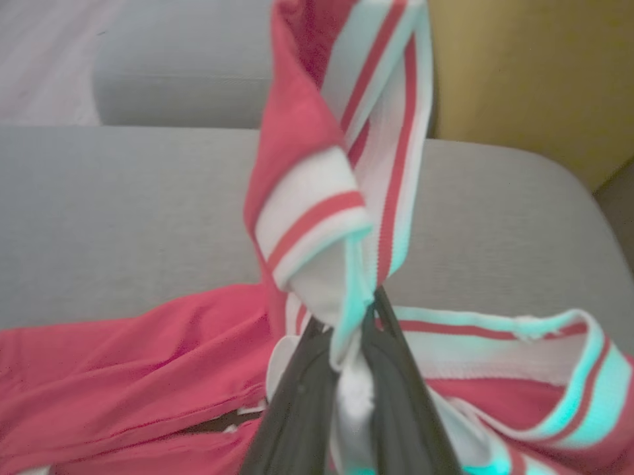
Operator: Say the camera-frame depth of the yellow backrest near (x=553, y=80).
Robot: 0.388 m
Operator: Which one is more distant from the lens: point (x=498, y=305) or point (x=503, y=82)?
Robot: point (x=503, y=82)
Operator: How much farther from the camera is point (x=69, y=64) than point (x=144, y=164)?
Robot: 0.825 m
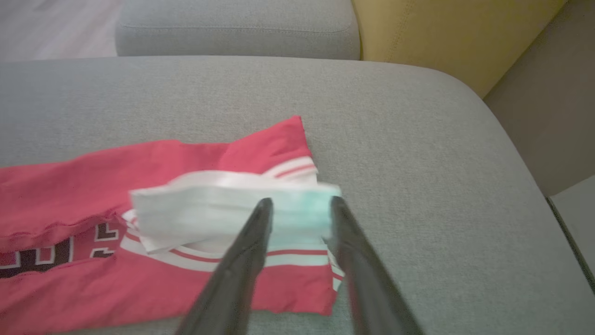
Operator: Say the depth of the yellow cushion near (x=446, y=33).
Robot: 0.415 m
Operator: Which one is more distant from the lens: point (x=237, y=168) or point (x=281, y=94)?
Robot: point (x=281, y=94)
